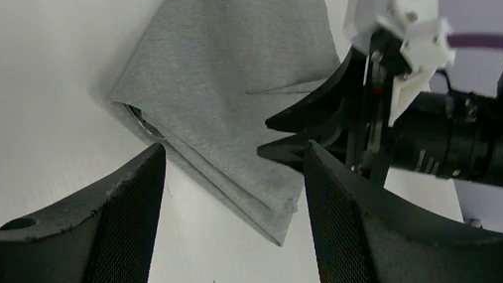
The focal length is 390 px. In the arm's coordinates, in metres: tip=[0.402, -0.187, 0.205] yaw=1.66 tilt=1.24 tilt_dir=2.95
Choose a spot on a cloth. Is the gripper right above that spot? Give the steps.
Cloth: pixel (236, 45)
Where the gripper would land: (74, 172)
Error right in the picture ≈ 0.157 m
Error up in the picture ≈ 0.144 m
Picture right, in the arm's axes = (cos(yaw), sin(yaw)) = (cos(1.66), sin(1.66)) = (-0.089, 0.996)
Picture up, in the arm's axes = (-sin(yaw), cos(yaw)) = (-0.996, -0.089)
Move = error right * picture right + error up * picture up = 0.157 * (-0.089, 0.996) + 0.144 * (-0.996, -0.089) = (-0.157, 0.144) m
New position = tip + move = (0.402, -0.187) + (-0.157, 0.144) = (0.245, -0.043) m
Length of the move = sqrt((-0.157)^2 + 0.144^2) = 0.213 m
Lined up (within 0.02 m)? 0.213 >= 0.02, so no
